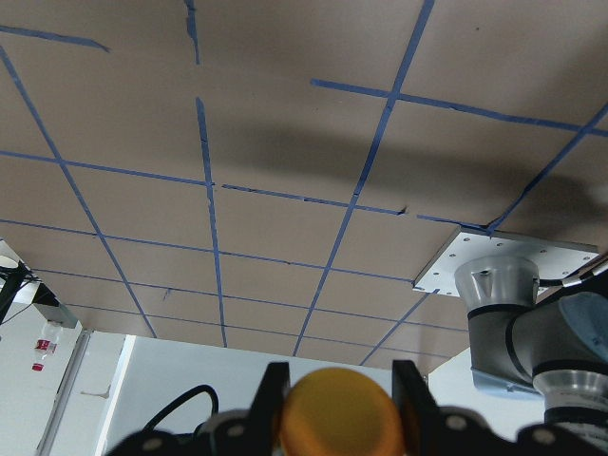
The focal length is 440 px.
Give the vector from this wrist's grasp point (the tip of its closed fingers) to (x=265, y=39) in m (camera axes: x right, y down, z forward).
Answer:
(-0.059, -0.263, 0.320)

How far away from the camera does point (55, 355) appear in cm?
157.4

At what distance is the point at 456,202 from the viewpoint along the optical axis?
0.697 metres

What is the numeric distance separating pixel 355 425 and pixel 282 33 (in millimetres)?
436

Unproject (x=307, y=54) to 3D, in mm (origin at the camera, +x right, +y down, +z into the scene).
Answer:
(-2, -191, 492)

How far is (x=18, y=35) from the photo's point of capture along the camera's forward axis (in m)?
0.503

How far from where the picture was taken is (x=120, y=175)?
716 mm

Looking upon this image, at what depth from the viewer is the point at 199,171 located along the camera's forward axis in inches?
27.14

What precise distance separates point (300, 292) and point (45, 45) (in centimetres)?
72.1

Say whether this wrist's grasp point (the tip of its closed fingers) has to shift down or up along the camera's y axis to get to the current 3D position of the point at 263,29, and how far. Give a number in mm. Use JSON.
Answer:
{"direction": "up", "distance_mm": 270}

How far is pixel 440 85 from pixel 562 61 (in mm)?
127

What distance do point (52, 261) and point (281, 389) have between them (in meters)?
1.074

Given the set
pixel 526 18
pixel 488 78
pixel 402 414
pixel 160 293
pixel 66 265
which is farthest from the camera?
pixel 160 293

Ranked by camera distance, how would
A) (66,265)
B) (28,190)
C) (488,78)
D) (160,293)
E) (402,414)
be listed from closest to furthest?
(402,414) → (488,78) → (28,190) → (66,265) → (160,293)

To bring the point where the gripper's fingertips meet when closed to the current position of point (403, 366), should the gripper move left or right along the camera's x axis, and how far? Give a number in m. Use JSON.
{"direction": "right", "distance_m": 0.021}

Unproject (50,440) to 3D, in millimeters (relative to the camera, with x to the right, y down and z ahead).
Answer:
(-800, 666, 1350)

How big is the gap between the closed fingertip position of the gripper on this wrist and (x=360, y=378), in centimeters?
2.3

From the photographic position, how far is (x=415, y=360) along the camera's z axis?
4.730 feet

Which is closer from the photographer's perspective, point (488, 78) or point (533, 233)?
point (488, 78)

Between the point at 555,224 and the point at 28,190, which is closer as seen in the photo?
the point at 555,224

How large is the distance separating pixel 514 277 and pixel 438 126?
36.7cm

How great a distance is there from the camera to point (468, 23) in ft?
1.452

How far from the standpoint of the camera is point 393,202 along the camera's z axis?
71.2cm

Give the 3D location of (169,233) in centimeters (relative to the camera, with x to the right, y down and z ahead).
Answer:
(-27.6, 1.6, 86.8)

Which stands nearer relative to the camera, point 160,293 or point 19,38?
point 19,38

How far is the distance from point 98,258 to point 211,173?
476 mm

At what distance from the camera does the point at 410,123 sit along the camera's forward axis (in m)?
0.563
